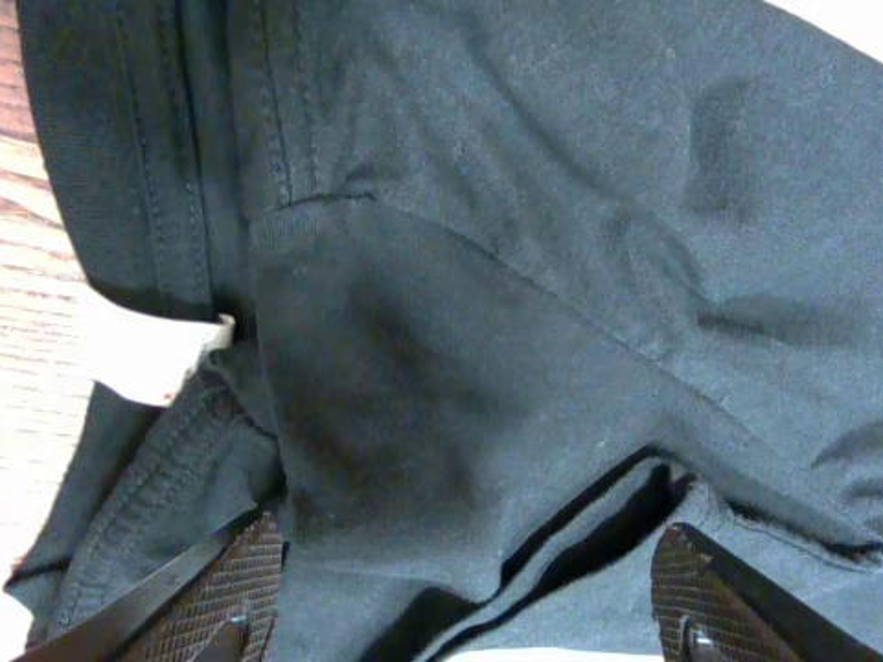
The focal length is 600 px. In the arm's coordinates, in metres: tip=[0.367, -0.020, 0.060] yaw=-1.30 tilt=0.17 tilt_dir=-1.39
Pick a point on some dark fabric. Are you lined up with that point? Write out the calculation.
Dark fabric: pixel (626, 260)
Where the gripper would land: (423, 342)
Offset right in the image ≈ 0.052 m
Offset up in the image ≈ 0.022 m
Image right, in the arm's axes = (cos(yaw), sin(yaw)) = (cos(-1.30), sin(-1.30)) = (0.267, -0.964)
Image up, in the arm's axes = (-sin(yaw), cos(yaw)) = (0.964, 0.267)
Move = offset right · image right + offset up · image up = 0.052 · (0.267, -0.964) + 0.022 · (0.964, 0.267) = (0.035, -0.044) m
Target = tip + move = (0.367, -0.020) + (0.035, -0.044) = (0.402, -0.064) m
Length of the move = √(0.035² + (-0.044)²) = 0.056 m
Lined up (within 0.02 m)? 0.056 ≥ 0.02, so no
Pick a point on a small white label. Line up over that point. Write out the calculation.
Small white label: pixel (144, 350)
Where the gripper would land: (423, 342)
Offset right in the image ≈ -0.068 m
Offset up in the image ≈ 0.003 m
Image right, in the arm's axes = (cos(yaw), sin(yaw)) = (cos(-1.30), sin(-1.30)) = (0.267, -0.964)
Image up, in the arm's axes = (-sin(yaw), cos(yaw)) = (0.964, 0.267)
Move = offset right · image right + offset up · image up = -0.068 · (0.267, -0.964) + 0.003 · (0.964, 0.267) = (-0.015, 0.066) m
Target = tip + move = (0.367, -0.020) + (-0.015, 0.066) = (0.352, 0.046) m
Length of the move = √((-0.015)² + 0.066²) = 0.068 m
Lined up to begin with (within 0.02 m)? 0.068 ≥ 0.02, so no
